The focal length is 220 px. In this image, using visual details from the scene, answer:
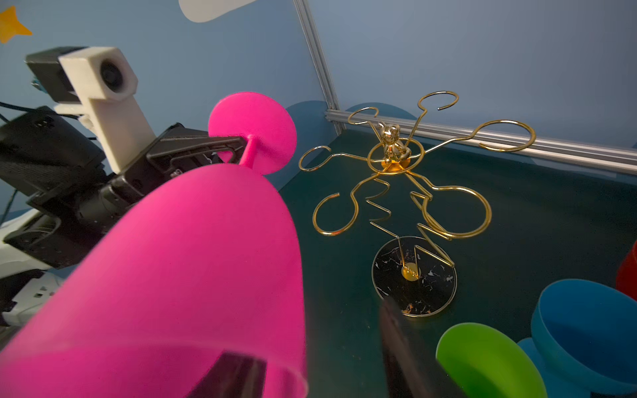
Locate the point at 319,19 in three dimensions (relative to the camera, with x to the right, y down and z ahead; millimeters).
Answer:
(-2, -500, 739)

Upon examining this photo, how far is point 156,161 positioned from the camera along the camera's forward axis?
18.4cm

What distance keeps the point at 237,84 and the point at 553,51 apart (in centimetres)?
75.4

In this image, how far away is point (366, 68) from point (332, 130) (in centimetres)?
30.6

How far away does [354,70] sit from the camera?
0.76 metres

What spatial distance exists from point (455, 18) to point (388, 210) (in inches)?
16.95

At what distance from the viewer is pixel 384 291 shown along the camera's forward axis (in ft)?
1.44

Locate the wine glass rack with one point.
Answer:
(427, 292)

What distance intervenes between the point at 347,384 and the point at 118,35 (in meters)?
0.82

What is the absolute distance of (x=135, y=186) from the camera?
0.17 m

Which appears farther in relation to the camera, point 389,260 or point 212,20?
point 212,20

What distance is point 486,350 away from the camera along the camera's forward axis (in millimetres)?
253

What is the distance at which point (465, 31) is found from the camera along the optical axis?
1.592 ft

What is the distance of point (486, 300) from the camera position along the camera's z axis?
39.0 centimetres

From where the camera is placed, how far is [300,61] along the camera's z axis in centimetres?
81.3

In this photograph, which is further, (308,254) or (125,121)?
(308,254)

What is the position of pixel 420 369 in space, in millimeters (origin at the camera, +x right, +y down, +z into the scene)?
(27, 47, 60)

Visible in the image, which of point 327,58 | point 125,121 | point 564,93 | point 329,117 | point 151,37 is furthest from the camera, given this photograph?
point 329,117
